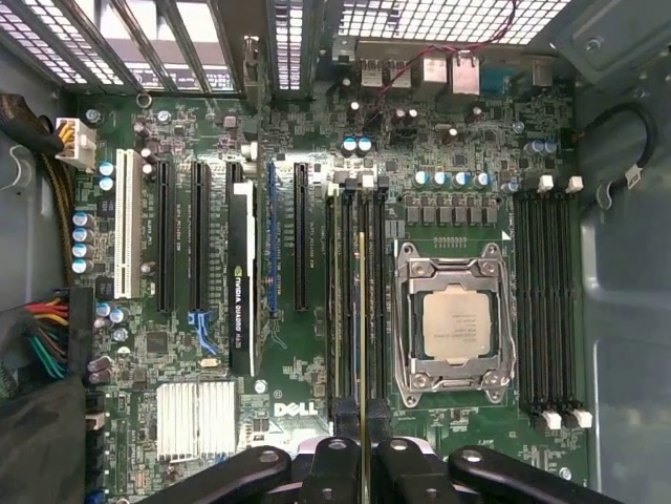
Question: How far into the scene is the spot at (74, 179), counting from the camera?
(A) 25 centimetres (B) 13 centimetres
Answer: A

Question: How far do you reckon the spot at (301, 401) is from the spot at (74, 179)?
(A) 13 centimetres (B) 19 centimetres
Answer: B

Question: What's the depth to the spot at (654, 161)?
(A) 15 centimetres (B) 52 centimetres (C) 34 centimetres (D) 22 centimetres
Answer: D

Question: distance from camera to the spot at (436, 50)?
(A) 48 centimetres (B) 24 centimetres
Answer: B

